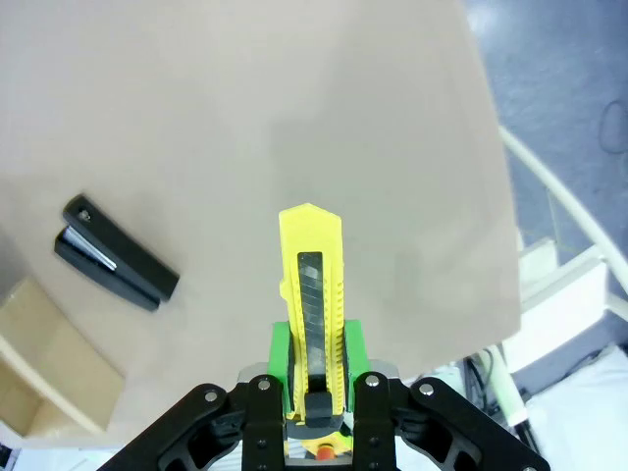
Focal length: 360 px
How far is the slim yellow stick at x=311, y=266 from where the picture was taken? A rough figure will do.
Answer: 12 centimetres.
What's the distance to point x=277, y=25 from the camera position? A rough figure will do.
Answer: 21 centimetres.
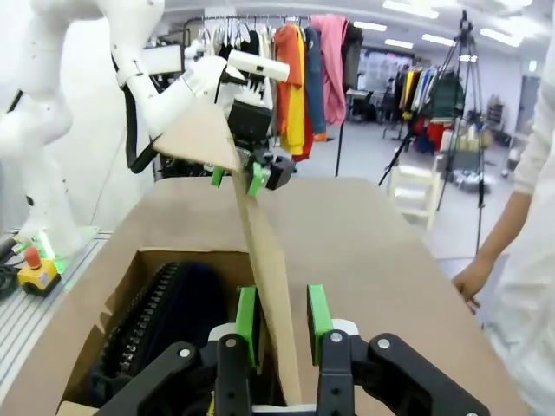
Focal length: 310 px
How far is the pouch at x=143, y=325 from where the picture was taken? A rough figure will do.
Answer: 23 centimetres.
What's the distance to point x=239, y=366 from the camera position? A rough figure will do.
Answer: 9 centimetres.
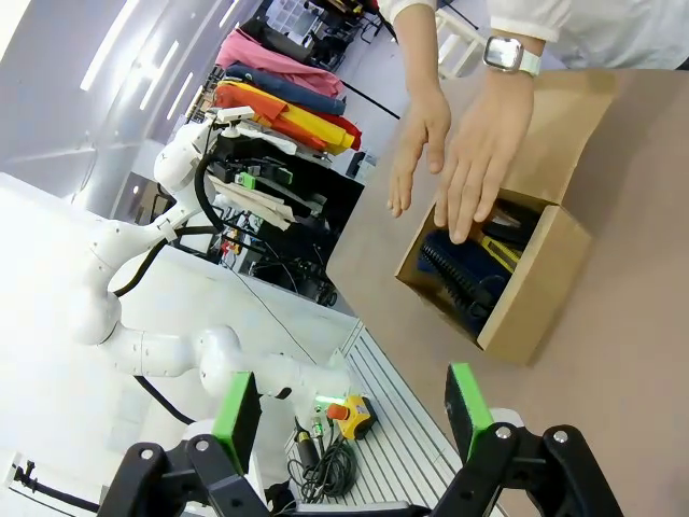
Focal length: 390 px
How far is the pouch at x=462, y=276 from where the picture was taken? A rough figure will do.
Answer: 46 centimetres.
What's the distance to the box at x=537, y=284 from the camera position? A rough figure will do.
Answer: 40 centimetres.
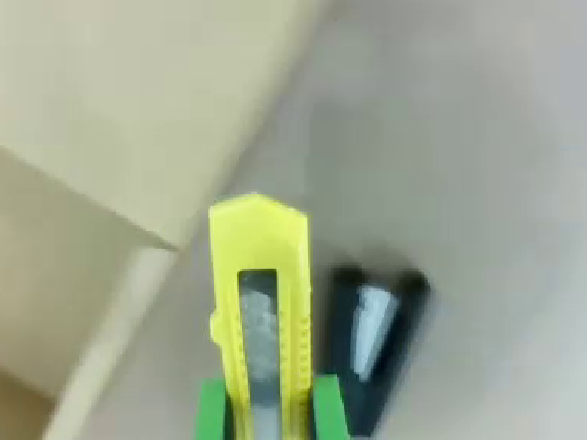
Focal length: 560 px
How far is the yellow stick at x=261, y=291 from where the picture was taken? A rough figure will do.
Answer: 12 centimetres.
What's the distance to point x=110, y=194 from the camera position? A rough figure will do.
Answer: 23 centimetres.
